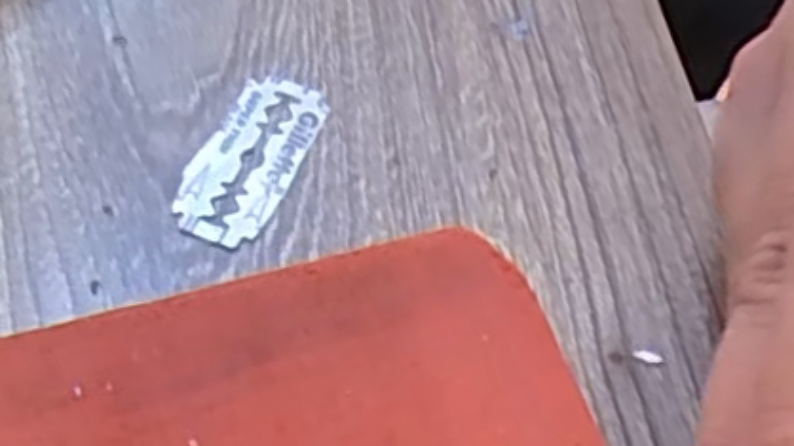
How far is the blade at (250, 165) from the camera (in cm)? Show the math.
Endpoints: (293, 81), (202, 242)
Physical size ≈ 3.7 cm
Apparent size = √((293 − 202)² + (242 − 81)²) = 185 px
Focal length ≈ 1150 px
Distance from the camera = focal length × physical size / apparent size = 1150 × 3.7 / 185 = 23.0 cm
